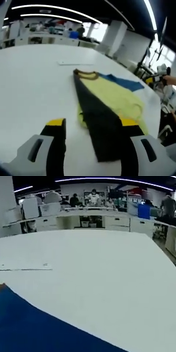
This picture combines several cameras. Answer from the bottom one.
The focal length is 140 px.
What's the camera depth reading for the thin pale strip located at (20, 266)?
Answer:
0.472 meters
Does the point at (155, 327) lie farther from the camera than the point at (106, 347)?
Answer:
yes
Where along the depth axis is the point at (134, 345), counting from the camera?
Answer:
0.195 meters
